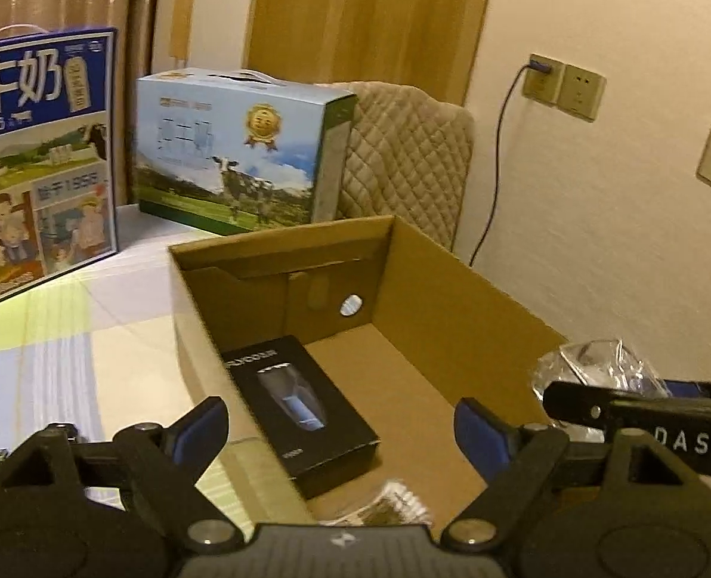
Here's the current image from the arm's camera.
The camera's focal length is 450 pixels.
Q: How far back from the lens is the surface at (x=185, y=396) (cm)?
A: 34.9 cm
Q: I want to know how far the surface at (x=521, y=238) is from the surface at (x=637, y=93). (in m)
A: 0.381 m
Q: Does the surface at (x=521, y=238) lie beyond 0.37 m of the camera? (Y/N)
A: Y
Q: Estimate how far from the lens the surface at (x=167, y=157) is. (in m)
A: 0.541 m
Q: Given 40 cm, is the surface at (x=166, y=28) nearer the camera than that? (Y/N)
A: N
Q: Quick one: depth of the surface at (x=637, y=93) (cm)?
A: 58.7 cm
